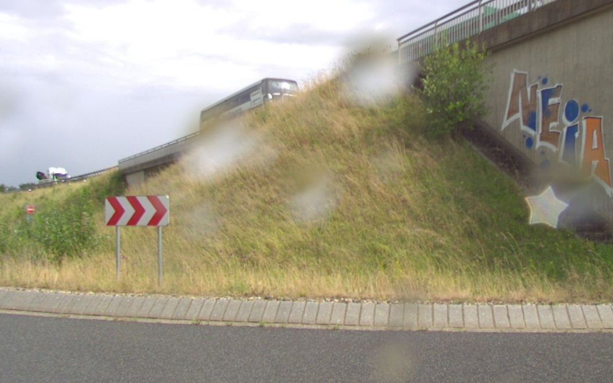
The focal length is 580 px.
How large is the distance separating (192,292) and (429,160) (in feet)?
24.5

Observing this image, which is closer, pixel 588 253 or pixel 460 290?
pixel 460 290

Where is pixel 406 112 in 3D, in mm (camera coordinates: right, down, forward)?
(2832, -2185, 16378)

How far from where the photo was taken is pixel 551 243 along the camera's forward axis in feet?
36.7

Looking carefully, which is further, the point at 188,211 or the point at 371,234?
the point at 188,211

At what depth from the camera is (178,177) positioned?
72.4 ft

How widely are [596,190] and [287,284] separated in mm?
8611

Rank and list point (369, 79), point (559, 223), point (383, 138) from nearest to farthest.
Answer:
point (559, 223) < point (383, 138) < point (369, 79)

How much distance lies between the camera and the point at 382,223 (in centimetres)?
1220

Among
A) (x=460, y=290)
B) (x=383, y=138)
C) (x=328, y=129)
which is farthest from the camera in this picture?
(x=328, y=129)

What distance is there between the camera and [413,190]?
13.0 metres

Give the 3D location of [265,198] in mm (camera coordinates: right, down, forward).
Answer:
(-970, 173, 14119)

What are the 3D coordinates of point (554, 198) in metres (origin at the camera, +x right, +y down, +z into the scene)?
(5.88, 0.16, 13.35)

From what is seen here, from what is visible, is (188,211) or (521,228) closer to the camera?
(521,228)

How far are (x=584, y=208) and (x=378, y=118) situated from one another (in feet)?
19.3

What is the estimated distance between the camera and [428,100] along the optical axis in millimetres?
14961

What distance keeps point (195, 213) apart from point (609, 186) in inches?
393

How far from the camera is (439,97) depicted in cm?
1502

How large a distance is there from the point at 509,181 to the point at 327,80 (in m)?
9.02

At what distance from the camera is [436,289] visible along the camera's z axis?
8.04m

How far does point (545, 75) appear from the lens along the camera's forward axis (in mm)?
14784

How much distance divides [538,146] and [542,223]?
3784 millimetres

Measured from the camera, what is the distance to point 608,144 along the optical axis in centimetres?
1295
